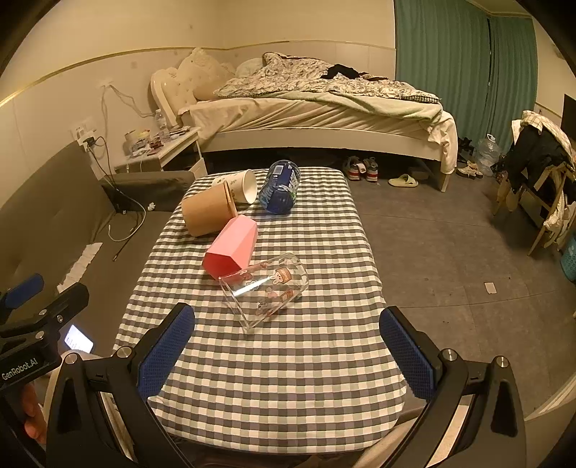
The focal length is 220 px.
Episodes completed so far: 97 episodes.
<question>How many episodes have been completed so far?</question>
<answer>A total of 97 episodes have been completed so far.</answer>
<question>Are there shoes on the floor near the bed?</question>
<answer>Yes, there are.</answer>
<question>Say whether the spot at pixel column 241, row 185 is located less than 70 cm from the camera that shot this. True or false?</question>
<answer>True.</answer>
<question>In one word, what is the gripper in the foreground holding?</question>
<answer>Nothing</answer>
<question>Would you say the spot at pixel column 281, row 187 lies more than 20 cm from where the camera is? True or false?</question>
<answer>True.</answer>
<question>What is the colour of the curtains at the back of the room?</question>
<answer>Green</answer>
